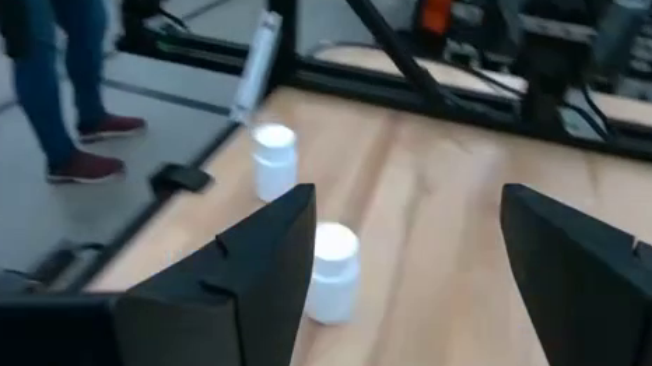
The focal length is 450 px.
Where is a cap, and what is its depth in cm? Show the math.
Pixel: (335, 238)
Edges: (336, 224), (336, 275)
Size in the image = 275 − 224 = 51 px
Real size ≈ 3.6 cm
Depth = focal length × real size / size in the image = 450 × 3.6 / 51 = 31.8 cm
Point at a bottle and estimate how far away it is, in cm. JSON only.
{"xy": [328, 303], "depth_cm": 32.8}
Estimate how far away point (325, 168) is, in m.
0.50
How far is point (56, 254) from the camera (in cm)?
32.7
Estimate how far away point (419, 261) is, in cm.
39.9
